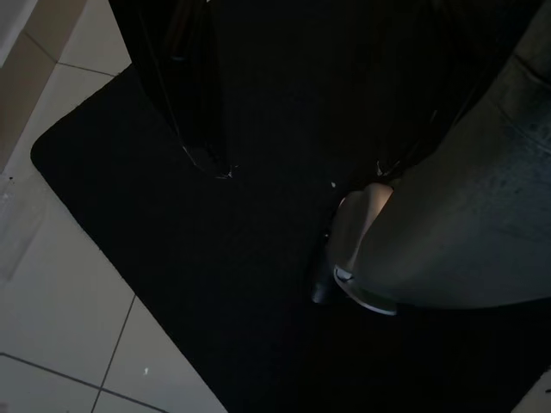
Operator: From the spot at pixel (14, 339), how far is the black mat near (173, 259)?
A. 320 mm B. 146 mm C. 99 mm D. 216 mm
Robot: A
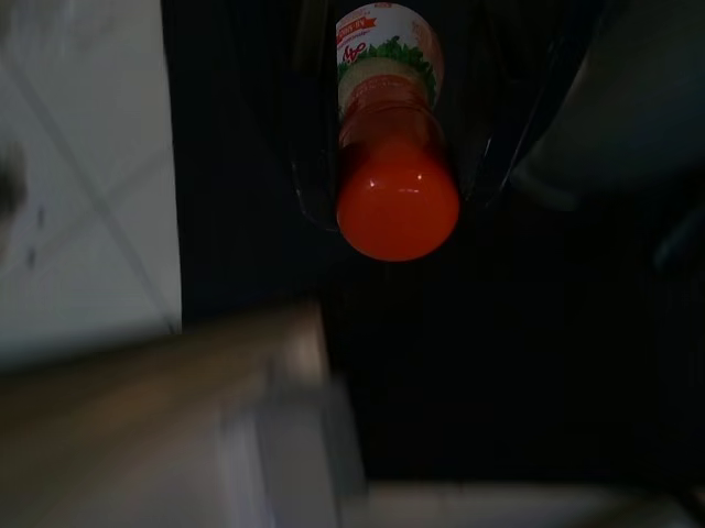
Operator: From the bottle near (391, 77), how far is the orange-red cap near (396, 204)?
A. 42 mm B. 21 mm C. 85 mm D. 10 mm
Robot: A
